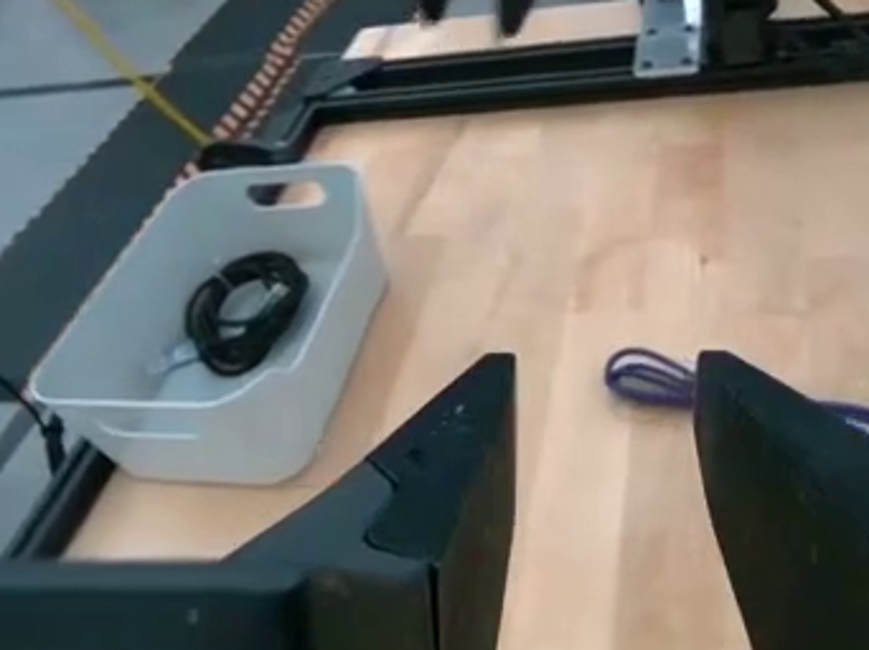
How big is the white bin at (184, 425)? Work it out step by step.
Real size ~ 21.7 cm
Edges: (131, 471), (353, 171)
Apparent size = sqrt((353 - 131)**2 + (471 - 171)**2) = 373 px
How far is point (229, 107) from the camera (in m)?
2.632
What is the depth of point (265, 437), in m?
0.425
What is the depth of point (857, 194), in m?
0.532
